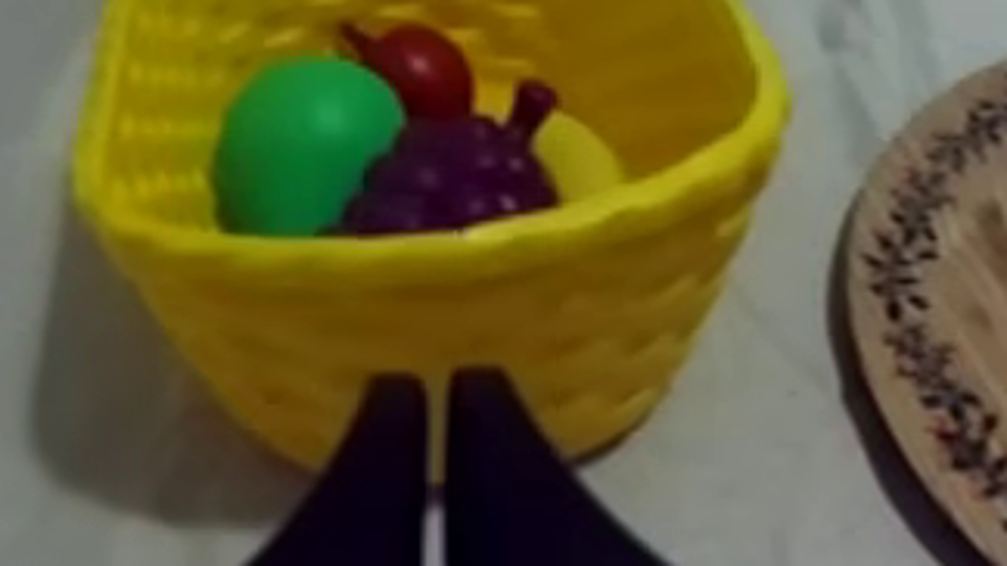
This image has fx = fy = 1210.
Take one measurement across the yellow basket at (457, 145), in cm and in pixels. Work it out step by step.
Real size ~ 17.9 cm
Edge pixels: (75, 160), (777, 134)
Apparent size = sqrt((777 - 75)**2 + (160 - 134)**2) = 702 px
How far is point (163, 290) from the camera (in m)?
0.282
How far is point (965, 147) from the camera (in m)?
0.413
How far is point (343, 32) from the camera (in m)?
0.481
